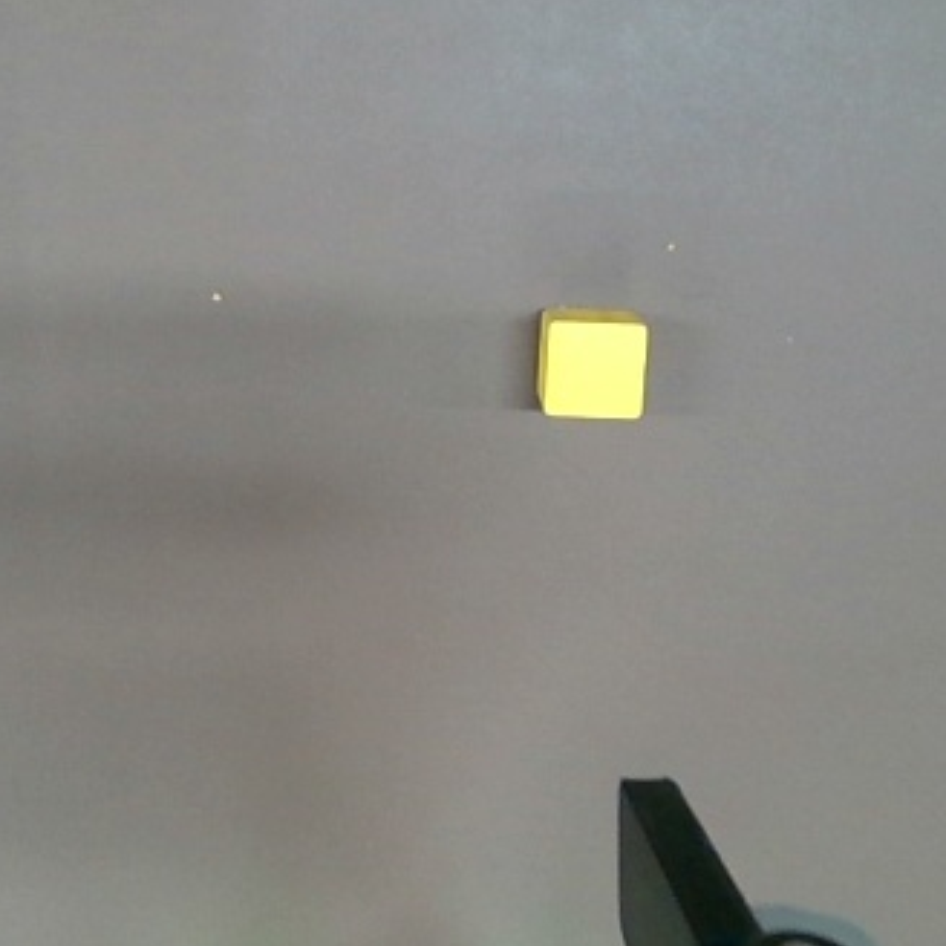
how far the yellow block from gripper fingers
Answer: 42.9 cm.
